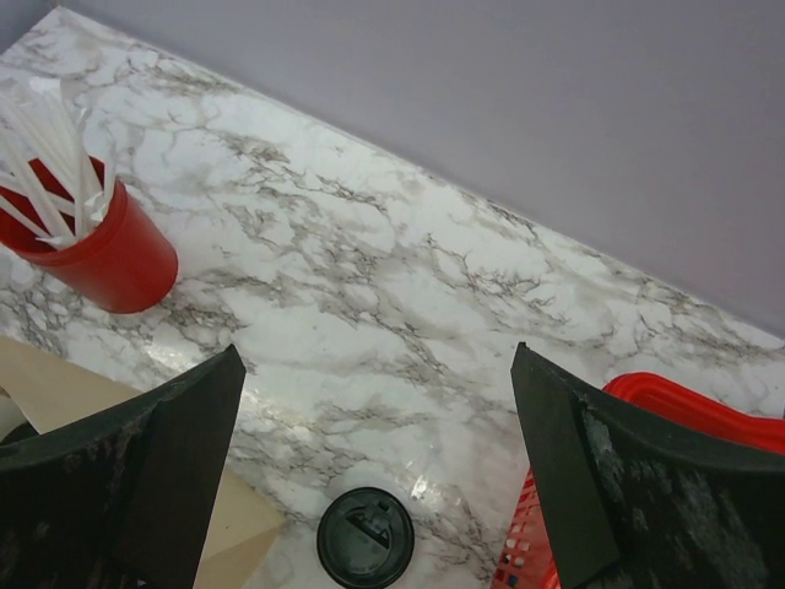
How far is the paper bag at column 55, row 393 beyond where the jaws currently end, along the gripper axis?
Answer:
7.2 cm forward.
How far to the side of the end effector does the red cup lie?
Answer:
I'd say 26.0 cm to the left.
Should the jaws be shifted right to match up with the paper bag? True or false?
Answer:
false
